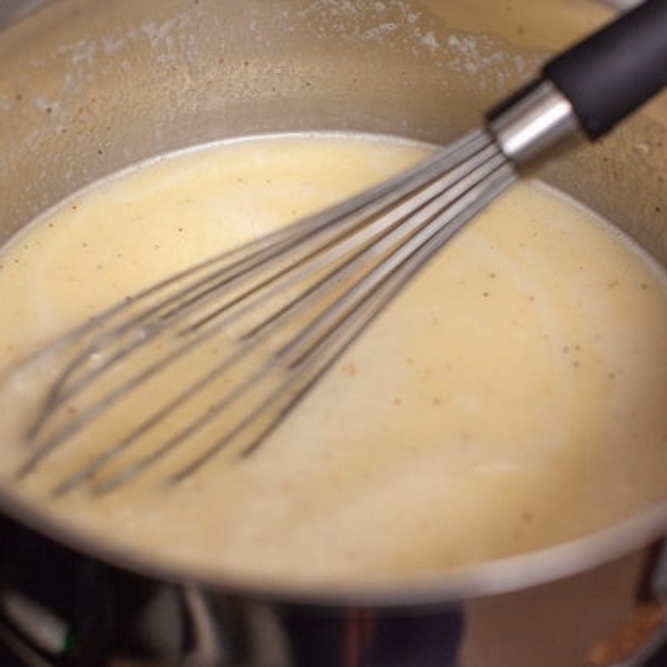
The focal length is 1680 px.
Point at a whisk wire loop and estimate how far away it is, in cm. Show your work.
Position in the image: (254, 326)
Endpoints: (21, 474), (507, 159)
Size in pixels = √((507 − 21)² + (474 − 159)²) = 579 px
Actual size ≈ 12.3 cm
Depth = focal length × actual size / size in pixels = 1680 × 12.3 / 579 = 35.7 cm
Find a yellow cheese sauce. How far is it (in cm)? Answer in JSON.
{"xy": [400, 415], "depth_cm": 36.5}
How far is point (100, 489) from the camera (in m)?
0.342
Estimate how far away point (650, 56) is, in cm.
32.3
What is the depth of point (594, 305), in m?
0.394
